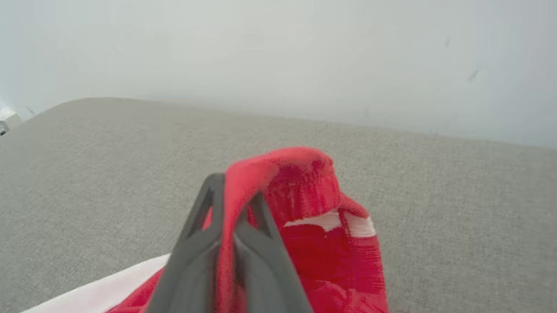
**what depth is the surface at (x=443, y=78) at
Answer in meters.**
0.443 m, roughly.

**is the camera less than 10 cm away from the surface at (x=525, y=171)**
no

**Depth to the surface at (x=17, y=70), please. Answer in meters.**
That's 0.839 m.

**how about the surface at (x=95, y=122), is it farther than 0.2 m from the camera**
yes

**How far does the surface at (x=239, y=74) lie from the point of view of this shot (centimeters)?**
Approximately 56.2 cm.

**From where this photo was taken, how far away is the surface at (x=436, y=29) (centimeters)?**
Roughly 41.8 cm from the viewpoint.

